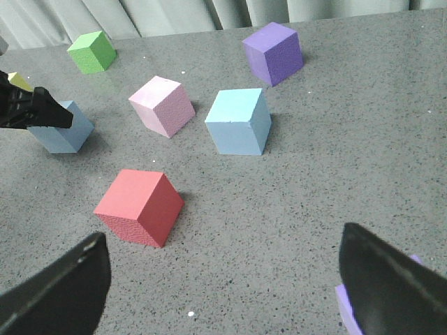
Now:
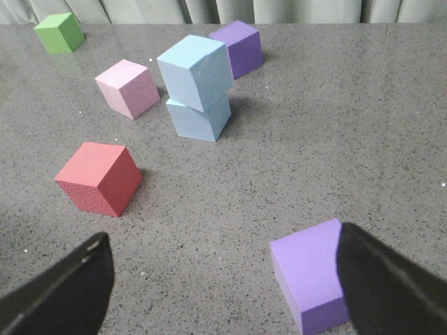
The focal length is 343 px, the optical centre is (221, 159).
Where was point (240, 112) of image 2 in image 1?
[282, 122]
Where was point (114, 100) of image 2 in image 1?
[149, 120]
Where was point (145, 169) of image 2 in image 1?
[185, 192]
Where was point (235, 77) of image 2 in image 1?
[274, 84]
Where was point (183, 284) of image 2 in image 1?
[236, 327]
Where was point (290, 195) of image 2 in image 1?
[350, 219]
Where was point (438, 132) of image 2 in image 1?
out of view
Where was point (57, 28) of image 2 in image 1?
[89, 48]
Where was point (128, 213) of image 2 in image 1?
[170, 243]
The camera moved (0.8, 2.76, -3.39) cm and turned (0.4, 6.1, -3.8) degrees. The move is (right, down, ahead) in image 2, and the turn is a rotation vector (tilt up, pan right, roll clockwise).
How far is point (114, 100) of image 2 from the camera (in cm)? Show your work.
Same point in image 1: (149, 120)
Lens distortion: small
Corrected for the turn = (149, 120) rotated by (-0.4, -6.1, 3.8) degrees = (113, 115)
Parallax in y = 115 - 100 = 15 px
Pixels from centre = 115 - 159 = -44 px
Depth = (focal length × move down - pixels from centre × move ahead) / parallax = (343 × 2.76 - (-44) × (-3.39)) / 15 = (946.68 - 149.16) / 15 = 797.52 / 15 = 53.2 cm
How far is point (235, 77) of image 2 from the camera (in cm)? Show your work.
Same point in image 1: (274, 84)
Lens distortion: small
Corrected for the turn = (274, 84) rotated by (-0.4, -6.1, 3.8) degrees = (242, 90)
Parallax in y = 90 - 77 = 13 px
Pixels from centre = 90 - 159 = -69 px
Depth = (focal length × move down - pixels from centre × move ahead) / parallax = (343 × 2.76 - (-69) × (-3.39)) / 13 = (946.68 - 233.91) / 13 = 712.77 / 13 = 54.8 cm
